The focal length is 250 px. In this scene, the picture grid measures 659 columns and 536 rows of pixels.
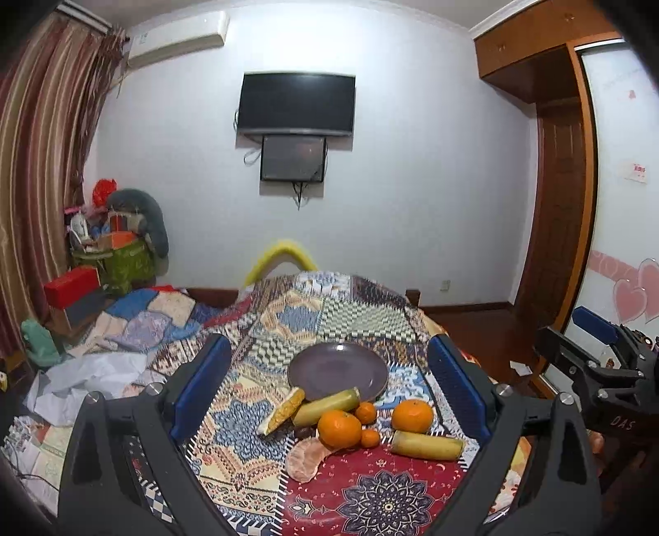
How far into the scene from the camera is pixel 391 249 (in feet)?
5.783

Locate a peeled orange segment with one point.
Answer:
(307, 458)

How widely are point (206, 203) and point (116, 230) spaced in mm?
678

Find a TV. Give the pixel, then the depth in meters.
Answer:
[297,103], 1.332 meters

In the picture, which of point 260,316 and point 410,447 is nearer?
point 410,447

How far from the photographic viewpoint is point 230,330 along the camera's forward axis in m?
0.567

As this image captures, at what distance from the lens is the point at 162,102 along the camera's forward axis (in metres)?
1.242

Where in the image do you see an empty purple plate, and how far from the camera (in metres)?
(338, 370), 0.486 metres

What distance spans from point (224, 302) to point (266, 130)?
104.6 centimetres

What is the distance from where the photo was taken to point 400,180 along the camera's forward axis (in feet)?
5.292

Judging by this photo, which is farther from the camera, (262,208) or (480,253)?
(480,253)

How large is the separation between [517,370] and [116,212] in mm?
2873

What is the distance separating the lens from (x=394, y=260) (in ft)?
5.874

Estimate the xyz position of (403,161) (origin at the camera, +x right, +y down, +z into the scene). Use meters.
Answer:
(0.493, -0.709, 1.574)

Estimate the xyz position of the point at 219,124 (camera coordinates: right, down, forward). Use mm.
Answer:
(-731, -931, 1372)

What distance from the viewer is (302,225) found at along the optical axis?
1.645 m

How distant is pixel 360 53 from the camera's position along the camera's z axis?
4.263ft

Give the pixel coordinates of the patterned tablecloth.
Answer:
(371, 495)

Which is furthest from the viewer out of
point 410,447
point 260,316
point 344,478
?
point 260,316

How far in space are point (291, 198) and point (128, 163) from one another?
133.0 centimetres

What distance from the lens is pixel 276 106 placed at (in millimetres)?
1323
